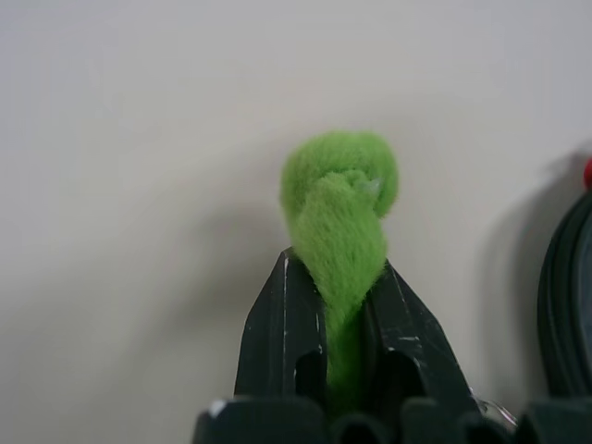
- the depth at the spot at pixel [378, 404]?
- 2.5in
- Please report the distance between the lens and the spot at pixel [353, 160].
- 3.2in
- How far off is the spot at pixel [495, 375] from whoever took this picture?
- 4.3in
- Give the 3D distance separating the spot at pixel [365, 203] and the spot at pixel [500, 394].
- 3.1in
